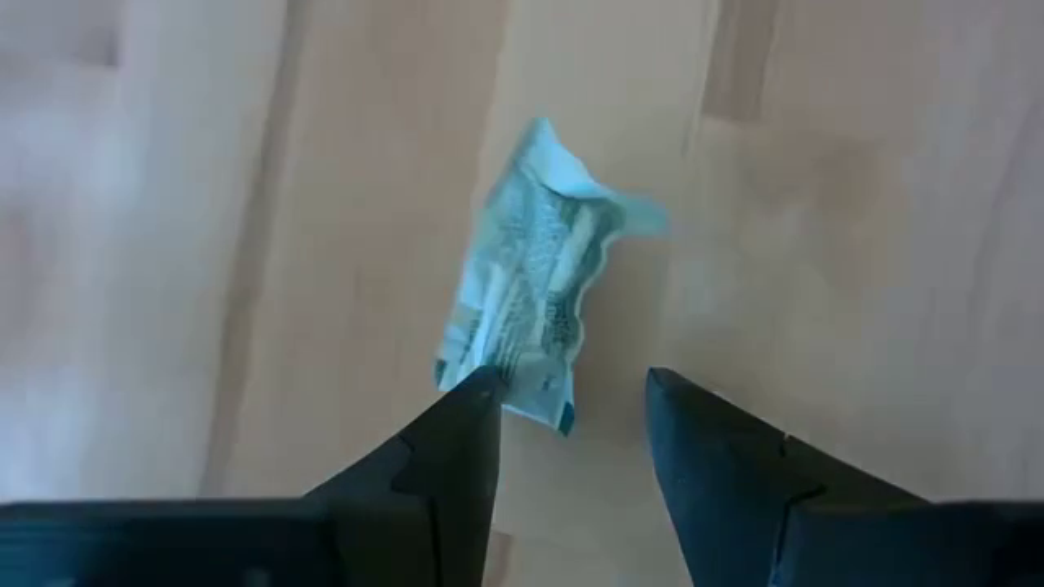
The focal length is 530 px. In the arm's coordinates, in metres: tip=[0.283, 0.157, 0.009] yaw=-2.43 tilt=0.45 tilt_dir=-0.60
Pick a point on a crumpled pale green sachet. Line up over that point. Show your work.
Crumpled pale green sachet: at (535, 305)
Spot straight below the gripper: (575, 391)
Gap right in the picture: about -0.008 m
Gap up in the picture: about 0.019 m
Picture right, in the arm's axes = (cos(yaw), sin(yaw)) = (cos(-2.43), sin(-2.43)) = (-0.757, -0.653)
Picture up, in the arm's axes = (-sin(yaw), cos(yaw)) = (0.653, -0.757)
Move = gap right * picture right + gap up * picture up = -0.008 * (-0.757, -0.653) + 0.019 * (0.653, -0.757) = (0.018, -0.009) m
Target = tip + move = (0.283, 0.157) + (0.018, -0.009) = (0.301, 0.148) m
Length of the move = sqrt(0.018^2 + (-0.009)^2) = 0.02012 m
Lined up before moving (within 0.02 m)? 0.02012 >= 0.02, so no
